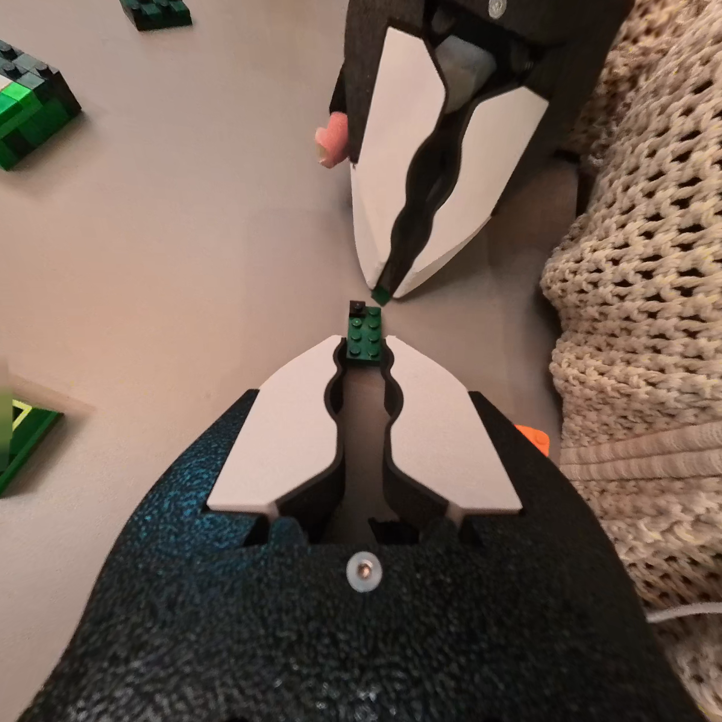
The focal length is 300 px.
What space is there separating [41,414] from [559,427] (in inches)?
8.93

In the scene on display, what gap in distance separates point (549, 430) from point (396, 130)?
161 millimetres

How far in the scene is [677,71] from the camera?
101 mm

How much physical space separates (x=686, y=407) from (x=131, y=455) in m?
0.194

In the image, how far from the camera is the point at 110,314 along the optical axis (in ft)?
0.421

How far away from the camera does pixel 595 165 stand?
22.2 cm

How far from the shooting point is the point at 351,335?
5.58 inches

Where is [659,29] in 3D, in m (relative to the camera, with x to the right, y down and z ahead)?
(0.144, -0.159, 0.146)

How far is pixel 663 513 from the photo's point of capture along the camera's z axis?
0.327ft

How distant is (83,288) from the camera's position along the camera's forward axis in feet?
0.422

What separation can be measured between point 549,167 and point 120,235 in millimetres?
282

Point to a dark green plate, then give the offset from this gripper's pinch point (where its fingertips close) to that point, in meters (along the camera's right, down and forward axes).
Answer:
(365, 337), offset (0.002, -0.002, 0.000)

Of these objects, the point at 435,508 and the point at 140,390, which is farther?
the point at 140,390

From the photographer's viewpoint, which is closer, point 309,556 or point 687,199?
point 309,556

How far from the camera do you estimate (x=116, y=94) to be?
0.520 ft

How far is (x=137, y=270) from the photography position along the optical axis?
13.6 centimetres

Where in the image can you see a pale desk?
[176, 254]

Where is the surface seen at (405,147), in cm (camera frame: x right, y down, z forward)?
(1.7, -8.4, 11.9)
